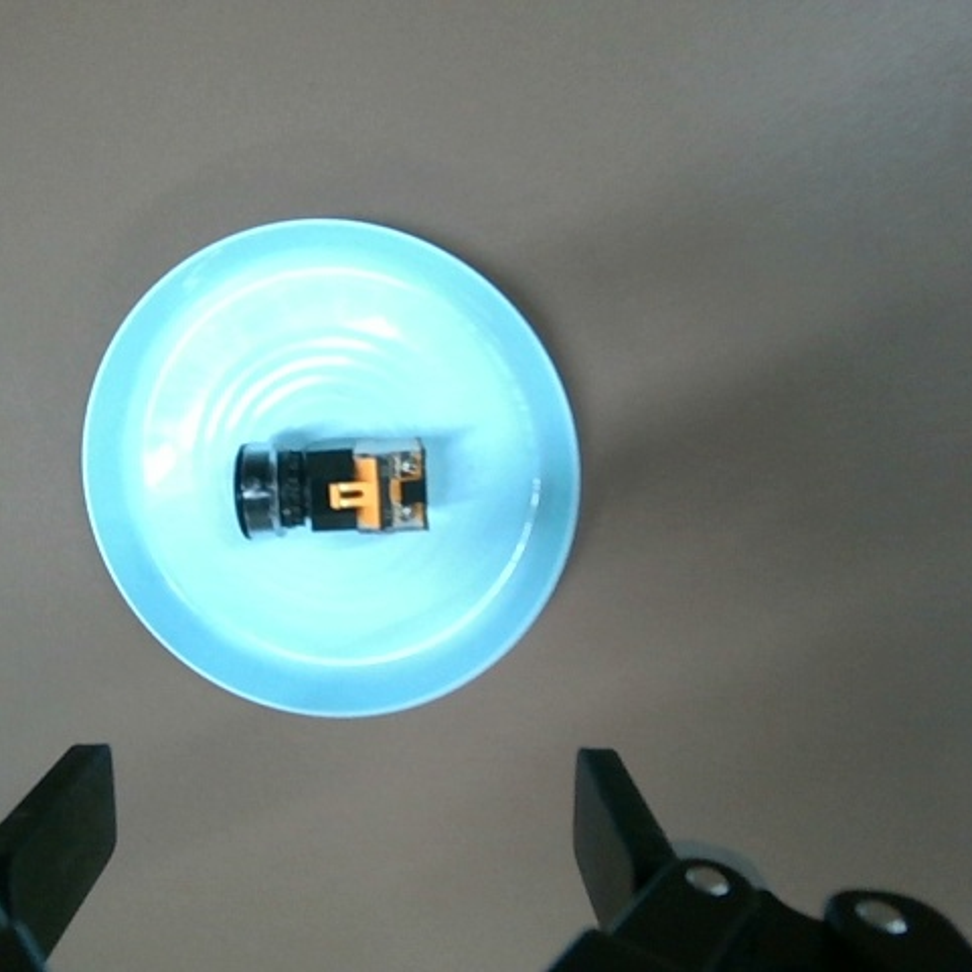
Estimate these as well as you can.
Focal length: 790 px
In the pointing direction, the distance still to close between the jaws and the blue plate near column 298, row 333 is 5.3 in.
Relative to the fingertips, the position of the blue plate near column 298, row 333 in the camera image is higher.
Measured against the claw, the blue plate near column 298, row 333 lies left.
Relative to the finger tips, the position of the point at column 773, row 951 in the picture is lower.
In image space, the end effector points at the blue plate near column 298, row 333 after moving up.
